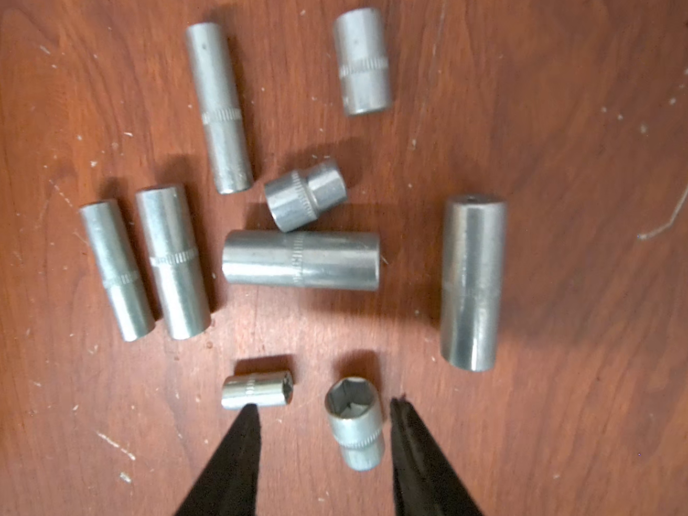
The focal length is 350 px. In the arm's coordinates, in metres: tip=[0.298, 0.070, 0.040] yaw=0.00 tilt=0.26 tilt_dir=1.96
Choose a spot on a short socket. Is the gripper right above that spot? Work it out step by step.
Short socket: at (356, 430)
Going straight down, the gripper lands at: (344, 359)
Error right in the picture ≈ 0.005 m
Error up in the picture ≈ -0.012 m
Picture right, in the arm's axes = (cos(yaw), sin(yaw)) = (cos(0.00), sin(0.00)) = (1.000, 0.000)
Picture up, in the arm's axes = (-sin(yaw), cos(yaw)) = (0.000, 1.000)
Move = error right · picture right + error up · picture up = 0.005 · (1.000, 0.000) + (-0.012) · (0.000, 1.000) = (0.005, -0.012) m
New position = tip + move = (0.298, 0.070) + (0.005, -0.012) = (0.303, 0.058) m
Distance to move = √(0.005² + (-0.012)²) = 0.013 m
Lined up (within 0.02 m)? 0.013 < 0.02, so yes
